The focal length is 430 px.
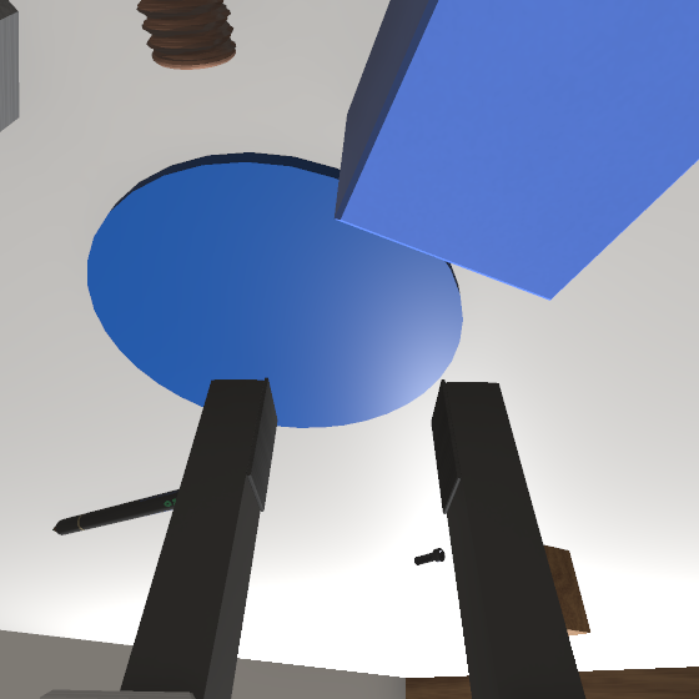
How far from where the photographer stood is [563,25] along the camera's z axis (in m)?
0.04

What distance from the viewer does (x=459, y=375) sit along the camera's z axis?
0.439ft

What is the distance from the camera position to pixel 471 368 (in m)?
0.13

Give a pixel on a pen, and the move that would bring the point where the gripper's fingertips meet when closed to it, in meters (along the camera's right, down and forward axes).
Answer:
[117, 513], offset (-0.122, 0.071, 0.103)

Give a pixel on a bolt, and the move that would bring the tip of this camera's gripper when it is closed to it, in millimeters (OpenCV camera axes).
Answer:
(432, 556), offset (49, 112, 143)

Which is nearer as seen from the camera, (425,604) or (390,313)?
(390,313)

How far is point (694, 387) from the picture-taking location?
0.13 metres

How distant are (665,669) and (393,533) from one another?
72.3cm

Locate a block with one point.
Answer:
[521, 130]

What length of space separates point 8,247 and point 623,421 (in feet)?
0.62

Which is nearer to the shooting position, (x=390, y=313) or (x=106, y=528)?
(x=390, y=313)

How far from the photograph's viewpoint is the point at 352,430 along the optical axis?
0.16m

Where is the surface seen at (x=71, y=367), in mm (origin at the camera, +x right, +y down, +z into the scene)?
(-90, 6, 141)

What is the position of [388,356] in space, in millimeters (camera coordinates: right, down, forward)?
(11, 2, 122)

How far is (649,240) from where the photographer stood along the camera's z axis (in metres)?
0.09

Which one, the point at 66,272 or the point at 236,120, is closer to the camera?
the point at 236,120

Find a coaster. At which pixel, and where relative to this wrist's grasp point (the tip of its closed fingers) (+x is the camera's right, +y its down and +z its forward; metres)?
[270, 291], offset (-0.021, -0.029, -0.017)

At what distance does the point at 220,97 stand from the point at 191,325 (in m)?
0.06

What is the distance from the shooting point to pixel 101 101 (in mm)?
78

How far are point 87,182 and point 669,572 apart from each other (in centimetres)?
37.2

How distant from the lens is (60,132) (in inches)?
3.26
